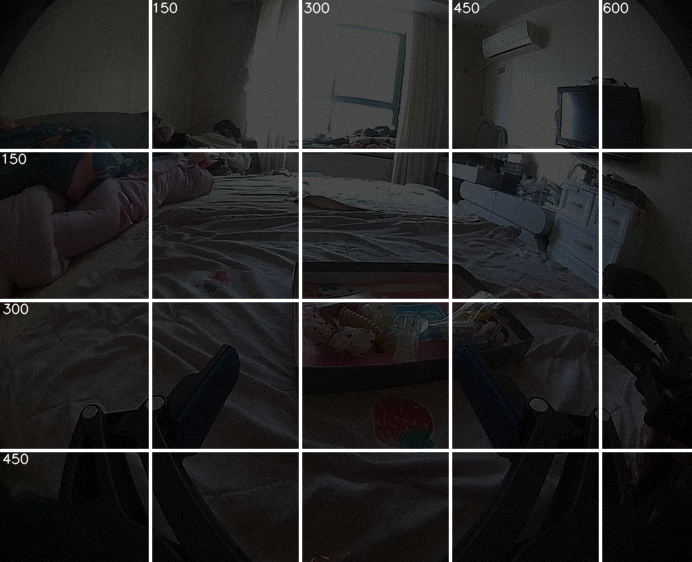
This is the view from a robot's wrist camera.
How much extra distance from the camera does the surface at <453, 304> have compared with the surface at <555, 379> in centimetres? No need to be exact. My estimate is 17 centimeters.
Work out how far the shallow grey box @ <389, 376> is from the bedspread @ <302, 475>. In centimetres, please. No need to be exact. Best guess: 13 centimeters.
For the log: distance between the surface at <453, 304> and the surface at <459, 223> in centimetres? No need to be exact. approx 49 centimeters
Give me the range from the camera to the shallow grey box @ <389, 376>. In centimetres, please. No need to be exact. Roughly 24 centimeters from the viewpoint.
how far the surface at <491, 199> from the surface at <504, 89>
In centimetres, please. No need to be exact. Somewhere around 141 centimeters.
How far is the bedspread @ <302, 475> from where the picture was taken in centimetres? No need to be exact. Depth: 15 centimeters.
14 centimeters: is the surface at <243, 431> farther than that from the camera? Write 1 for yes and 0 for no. 1
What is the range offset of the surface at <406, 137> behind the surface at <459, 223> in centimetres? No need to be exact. Looks like 175 centimeters.
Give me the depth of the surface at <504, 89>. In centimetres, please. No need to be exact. 187 centimeters.
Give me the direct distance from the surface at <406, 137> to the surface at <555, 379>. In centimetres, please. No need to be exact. 285 centimeters
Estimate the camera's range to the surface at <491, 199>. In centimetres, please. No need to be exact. It's roughly 183 centimeters from the lens.
